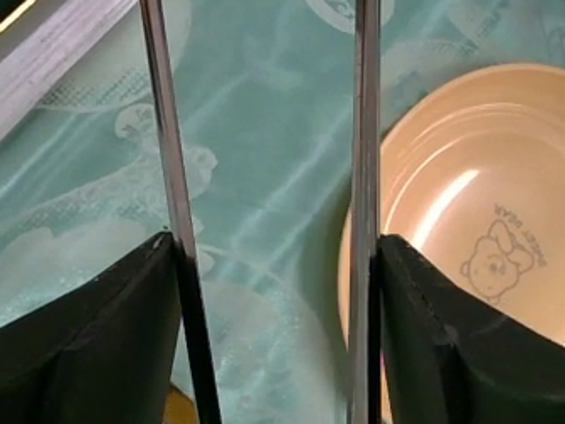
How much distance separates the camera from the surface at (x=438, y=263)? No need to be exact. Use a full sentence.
In camera coordinates, the surface at (x=438, y=263) has a depth of 32 cm.

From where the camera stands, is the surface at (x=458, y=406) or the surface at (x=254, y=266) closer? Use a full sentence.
Of the surface at (x=458, y=406) and the surface at (x=254, y=266), the shallower in depth is the surface at (x=458, y=406).

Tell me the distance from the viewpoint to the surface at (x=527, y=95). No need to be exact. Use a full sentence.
The surface at (x=527, y=95) appears at a camera distance of 32 cm.

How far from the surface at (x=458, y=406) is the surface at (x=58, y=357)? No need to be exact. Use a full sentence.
As the crow flies, the surface at (x=58, y=357) to the surface at (x=458, y=406) is 5 cm.

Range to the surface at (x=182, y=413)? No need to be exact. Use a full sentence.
The surface at (x=182, y=413) lies at roughly 30 cm from the camera.

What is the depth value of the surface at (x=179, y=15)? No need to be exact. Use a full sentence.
In camera coordinates, the surface at (x=179, y=15) has a depth of 28 cm.

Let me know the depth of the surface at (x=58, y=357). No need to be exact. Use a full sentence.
The range from the camera to the surface at (x=58, y=357) is 8 cm.

